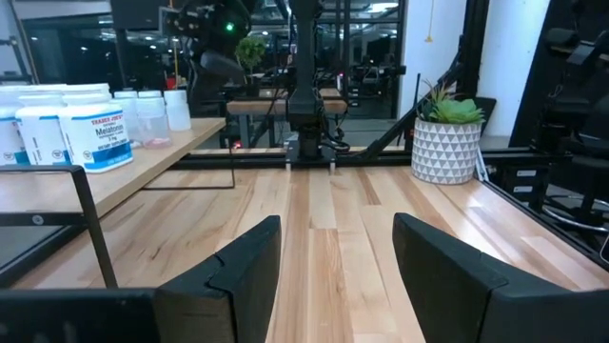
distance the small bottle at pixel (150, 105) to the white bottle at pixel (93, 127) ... 9.7 cm.
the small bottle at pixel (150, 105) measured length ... 6.1 cm.
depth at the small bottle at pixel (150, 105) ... 37.6 cm.
